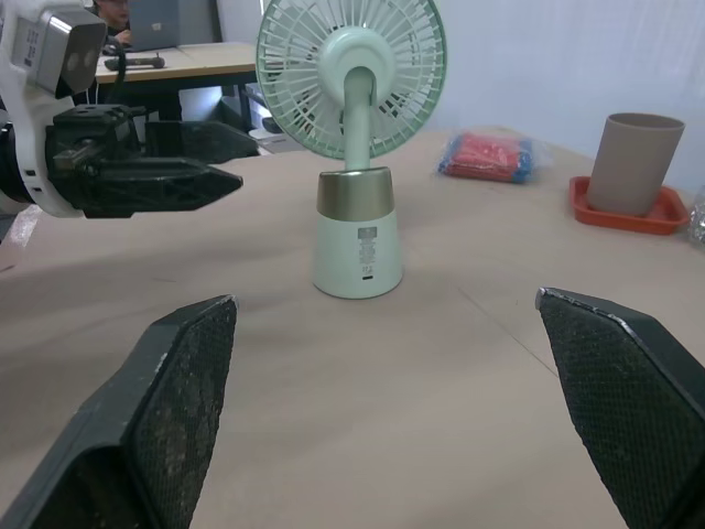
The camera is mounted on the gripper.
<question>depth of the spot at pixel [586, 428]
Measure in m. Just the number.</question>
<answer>0.081</answer>
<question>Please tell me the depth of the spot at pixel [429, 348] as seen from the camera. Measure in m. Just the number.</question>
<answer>0.300</answer>
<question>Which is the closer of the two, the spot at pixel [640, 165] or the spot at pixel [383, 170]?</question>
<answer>spot at pixel [383, 170]</answer>
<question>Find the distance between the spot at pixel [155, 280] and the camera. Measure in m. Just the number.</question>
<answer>0.378</answer>
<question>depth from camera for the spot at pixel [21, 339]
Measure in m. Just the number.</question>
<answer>0.314</answer>
